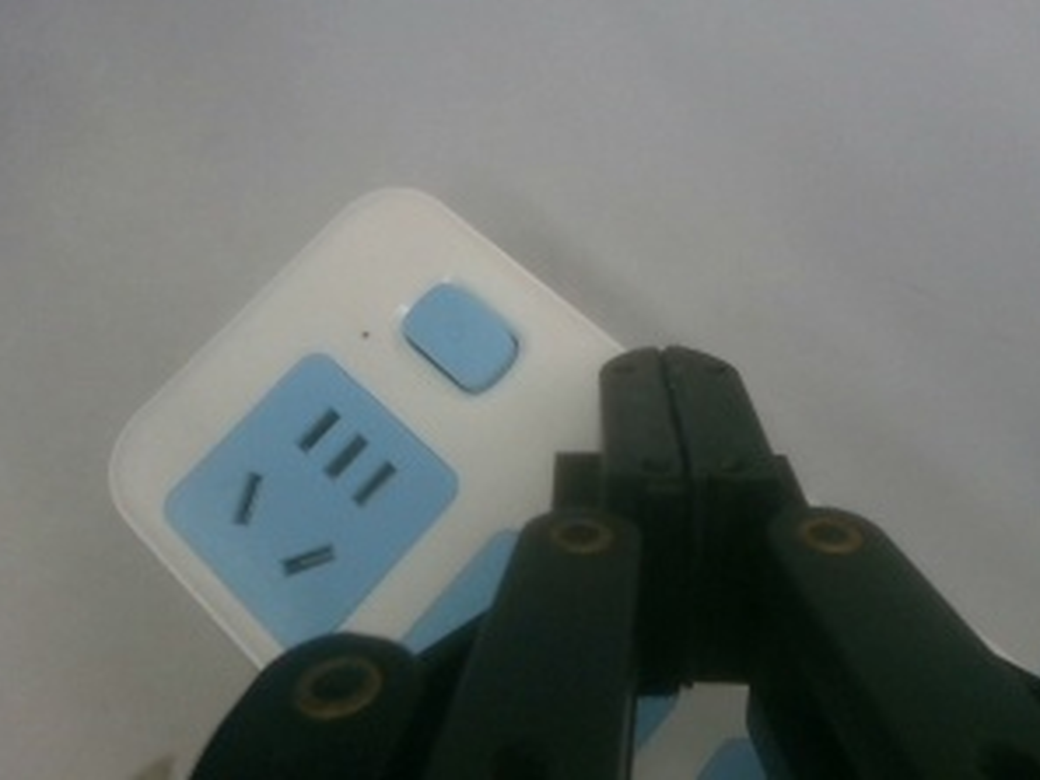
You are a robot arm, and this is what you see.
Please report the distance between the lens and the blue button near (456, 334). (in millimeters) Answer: 118 millimeters.
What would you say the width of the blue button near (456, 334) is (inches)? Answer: 0.5 inches.
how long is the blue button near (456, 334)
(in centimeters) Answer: 1.9 centimeters.
